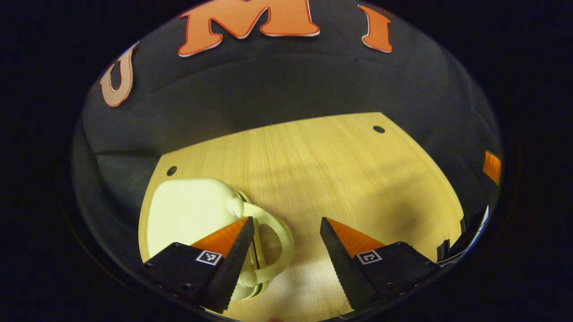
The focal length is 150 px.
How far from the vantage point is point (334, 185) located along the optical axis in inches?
10.44

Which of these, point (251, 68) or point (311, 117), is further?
point (311, 117)

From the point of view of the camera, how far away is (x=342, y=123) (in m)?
0.420

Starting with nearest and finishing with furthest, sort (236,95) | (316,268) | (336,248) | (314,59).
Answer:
(336,248) → (316,268) → (314,59) → (236,95)

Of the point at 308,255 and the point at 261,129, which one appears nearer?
the point at 308,255

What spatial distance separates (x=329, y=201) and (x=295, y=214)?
0.065 m

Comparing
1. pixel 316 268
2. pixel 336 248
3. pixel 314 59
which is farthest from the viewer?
pixel 314 59

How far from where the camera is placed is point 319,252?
17.6cm

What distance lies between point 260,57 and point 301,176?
34.8 centimetres

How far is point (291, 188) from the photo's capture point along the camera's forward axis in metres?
0.270

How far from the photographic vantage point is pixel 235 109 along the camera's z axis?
1.366ft

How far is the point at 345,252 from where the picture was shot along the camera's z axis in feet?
0.250

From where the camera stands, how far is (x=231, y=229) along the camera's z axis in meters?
0.115

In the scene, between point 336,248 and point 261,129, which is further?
point 261,129

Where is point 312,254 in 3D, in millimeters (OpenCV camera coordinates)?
(41, 157, 175)

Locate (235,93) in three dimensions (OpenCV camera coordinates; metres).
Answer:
(-0.150, -0.237, 0.361)

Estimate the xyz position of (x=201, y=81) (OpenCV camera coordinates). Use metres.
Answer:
(-0.246, -0.274, 0.298)

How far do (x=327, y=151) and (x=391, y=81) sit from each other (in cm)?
35.4

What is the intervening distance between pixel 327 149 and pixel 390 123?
1.079 ft

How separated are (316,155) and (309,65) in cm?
27.2

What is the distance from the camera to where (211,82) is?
31.2 centimetres

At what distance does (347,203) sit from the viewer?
233mm

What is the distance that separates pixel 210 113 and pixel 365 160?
0.496 m
